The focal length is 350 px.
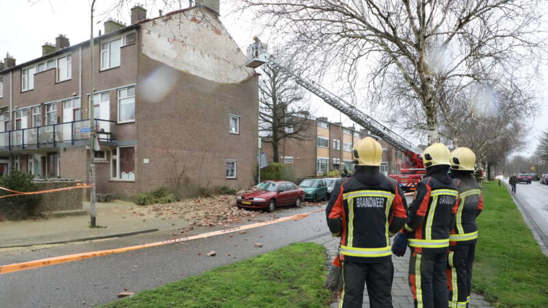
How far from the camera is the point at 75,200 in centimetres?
1221

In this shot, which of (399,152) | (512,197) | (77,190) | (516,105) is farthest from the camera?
(399,152)

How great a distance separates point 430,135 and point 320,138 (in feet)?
120

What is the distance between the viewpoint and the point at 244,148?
23547mm

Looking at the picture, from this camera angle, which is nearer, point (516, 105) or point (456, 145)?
point (516, 105)

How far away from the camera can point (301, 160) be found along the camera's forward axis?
41438 millimetres

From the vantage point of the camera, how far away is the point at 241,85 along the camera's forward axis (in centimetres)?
2325

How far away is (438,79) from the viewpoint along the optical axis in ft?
31.7

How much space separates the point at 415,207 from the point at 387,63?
5.50 m

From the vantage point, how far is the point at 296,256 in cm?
641

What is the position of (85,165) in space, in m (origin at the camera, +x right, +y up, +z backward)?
(-9.35, -0.56, -17.16)

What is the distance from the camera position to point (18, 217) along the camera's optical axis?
421 inches

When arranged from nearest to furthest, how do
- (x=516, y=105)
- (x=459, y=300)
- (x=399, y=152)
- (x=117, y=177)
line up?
(x=459, y=300)
(x=516, y=105)
(x=117, y=177)
(x=399, y=152)

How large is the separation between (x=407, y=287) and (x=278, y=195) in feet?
34.8

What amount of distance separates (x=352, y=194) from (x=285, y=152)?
36689 millimetres

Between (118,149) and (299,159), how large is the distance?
26.1m

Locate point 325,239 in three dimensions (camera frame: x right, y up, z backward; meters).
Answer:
(1.27, -2.12, -8.53)

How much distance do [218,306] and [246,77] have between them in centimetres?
2101

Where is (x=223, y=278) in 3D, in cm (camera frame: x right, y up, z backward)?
(-72, -178, -495)

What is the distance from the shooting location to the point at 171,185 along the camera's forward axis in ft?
59.8

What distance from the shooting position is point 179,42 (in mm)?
19125

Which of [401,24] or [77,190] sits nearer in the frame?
[401,24]

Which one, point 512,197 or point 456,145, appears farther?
point 512,197
